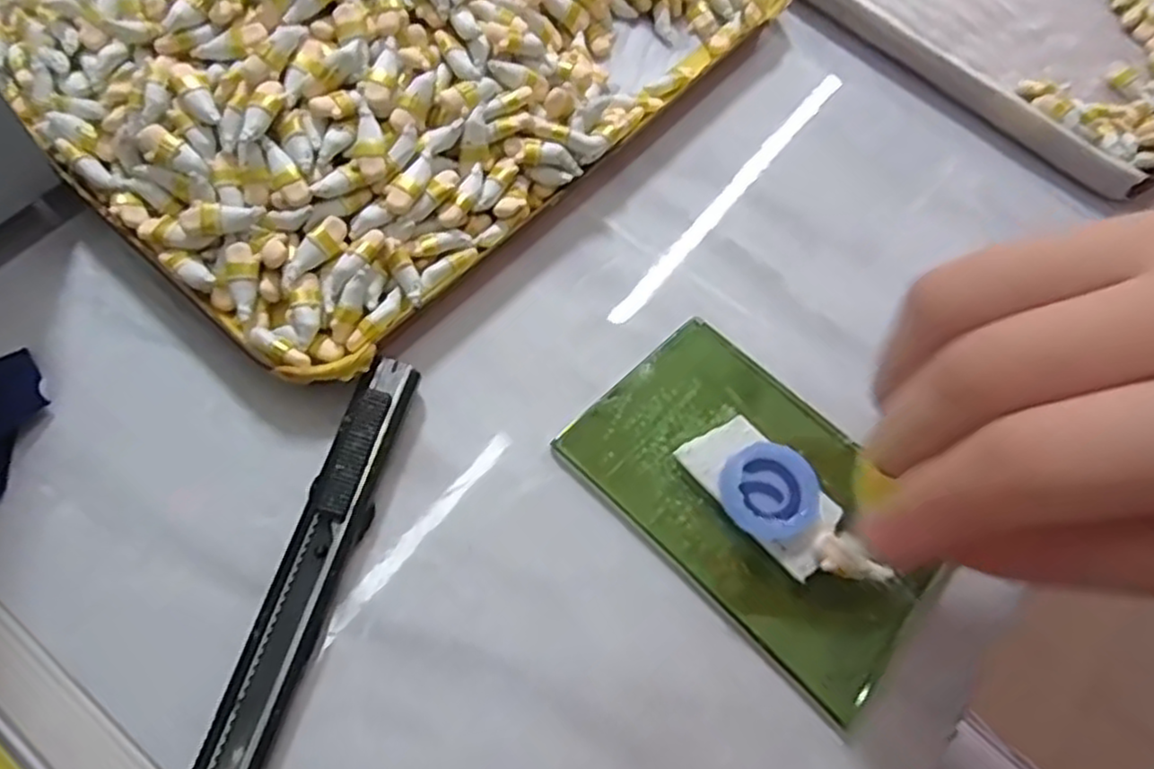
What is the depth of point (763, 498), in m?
0.196
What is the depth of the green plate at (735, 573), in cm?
20.2
